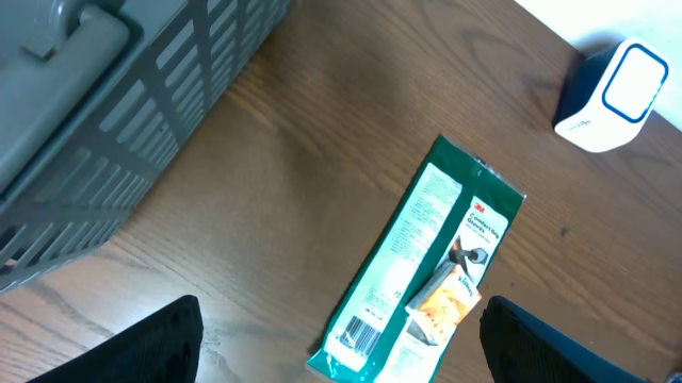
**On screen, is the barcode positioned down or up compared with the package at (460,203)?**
Down

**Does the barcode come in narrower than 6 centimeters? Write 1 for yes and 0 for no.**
1

